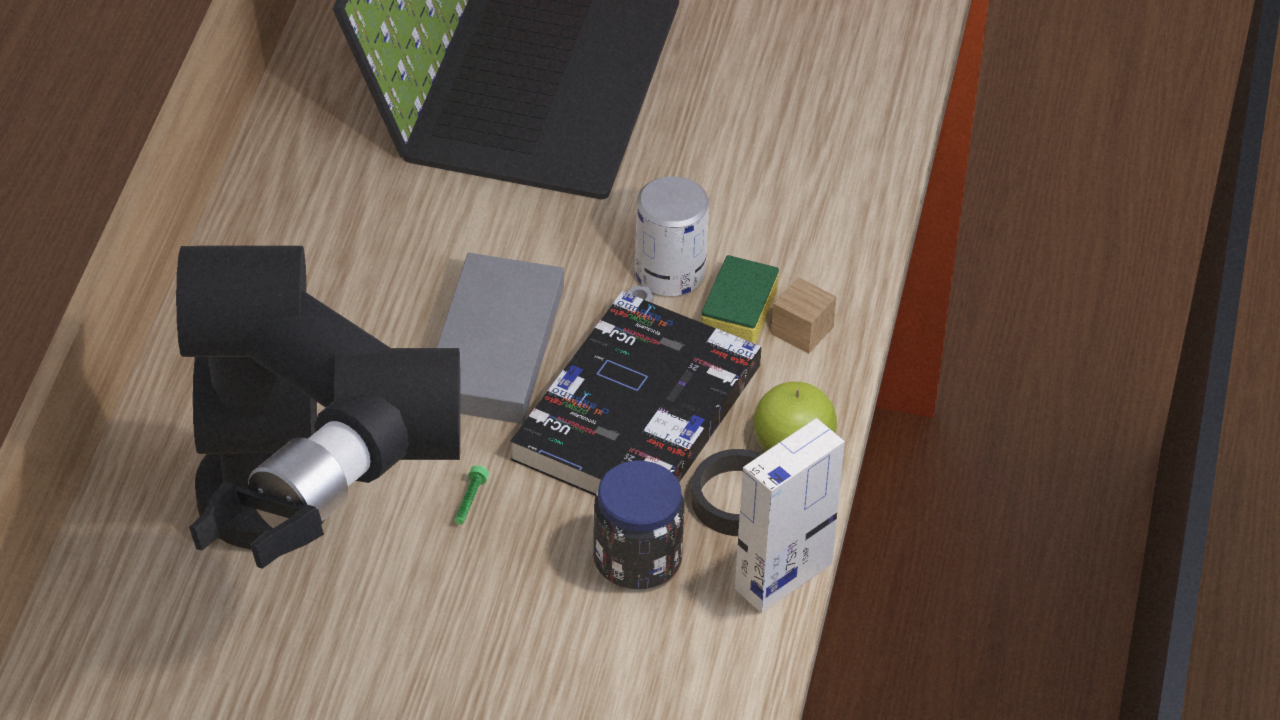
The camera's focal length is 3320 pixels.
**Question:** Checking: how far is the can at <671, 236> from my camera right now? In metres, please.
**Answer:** About 3.39 m.

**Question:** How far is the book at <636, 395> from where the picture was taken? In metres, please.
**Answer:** The depth is 3.32 m.

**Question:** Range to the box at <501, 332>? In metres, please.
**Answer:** 3.37 m, roughly.

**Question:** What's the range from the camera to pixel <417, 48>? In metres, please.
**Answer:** It's 3.61 m away.

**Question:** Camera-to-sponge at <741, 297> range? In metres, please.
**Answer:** About 3.41 m.

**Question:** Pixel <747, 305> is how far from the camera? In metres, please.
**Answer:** Roughly 3.40 m from the viewpoint.

